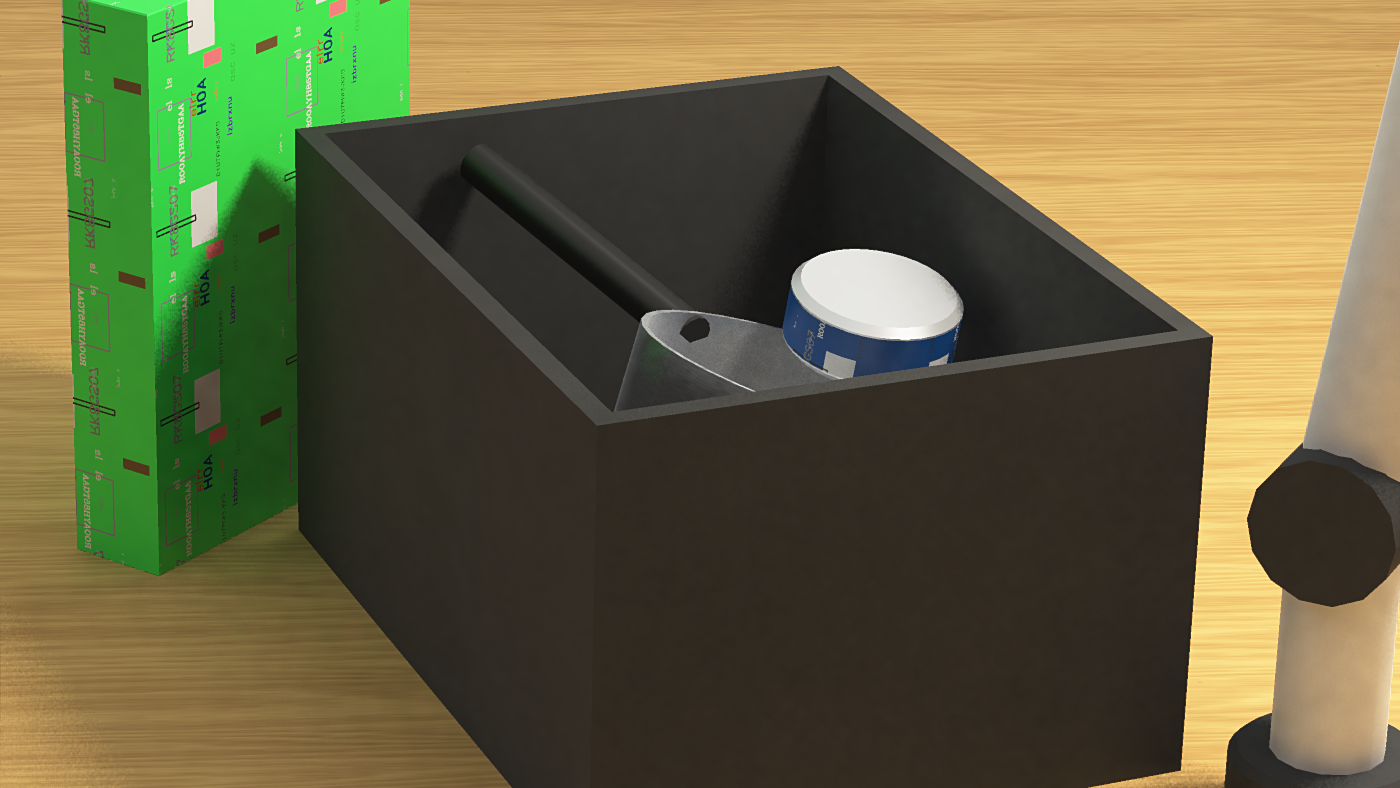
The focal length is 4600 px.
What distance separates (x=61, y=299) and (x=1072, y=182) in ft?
2.137

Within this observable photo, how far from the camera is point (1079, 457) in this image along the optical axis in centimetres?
206.9

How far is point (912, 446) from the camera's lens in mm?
2030

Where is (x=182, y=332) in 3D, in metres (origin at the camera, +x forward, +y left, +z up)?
(2.294, 0.258, 0.031)

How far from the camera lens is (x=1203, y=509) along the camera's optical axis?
7.995 feet

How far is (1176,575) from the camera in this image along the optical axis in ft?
6.940

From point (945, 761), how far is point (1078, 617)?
3.53 inches

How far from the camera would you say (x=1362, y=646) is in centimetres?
205.9

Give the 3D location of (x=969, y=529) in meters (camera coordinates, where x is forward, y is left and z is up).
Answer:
(2.059, -0.121, -0.061)

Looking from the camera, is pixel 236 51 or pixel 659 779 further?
pixel 236 51

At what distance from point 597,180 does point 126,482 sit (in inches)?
11.27

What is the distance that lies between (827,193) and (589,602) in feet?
1.565

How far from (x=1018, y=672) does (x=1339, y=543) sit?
16.7 centimetres

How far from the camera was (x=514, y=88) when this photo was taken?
119.57 inches

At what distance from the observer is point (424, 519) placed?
219.2 centimetres

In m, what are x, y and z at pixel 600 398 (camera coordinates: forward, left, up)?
(2.414, 0.052, -0.002)

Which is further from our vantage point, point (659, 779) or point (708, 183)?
point (708, 183)

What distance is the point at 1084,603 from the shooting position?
2.100m

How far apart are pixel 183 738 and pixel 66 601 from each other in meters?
0.164

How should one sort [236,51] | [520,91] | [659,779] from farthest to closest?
[520,91] → [236,51] → [659,779]

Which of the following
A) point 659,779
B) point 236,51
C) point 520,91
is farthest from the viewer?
point 520,91

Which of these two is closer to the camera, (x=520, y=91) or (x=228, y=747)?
(x=228, y=747)

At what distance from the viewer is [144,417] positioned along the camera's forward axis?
2296mm
